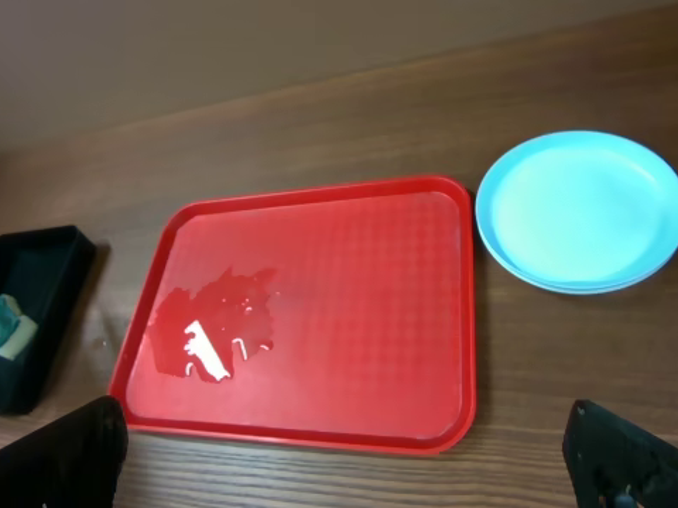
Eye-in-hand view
Prompt: How far in front of the tool tip does the red tray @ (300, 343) sit along the gripper's pointing direction, ignoring sideways offset?
Response: about 13.1 in

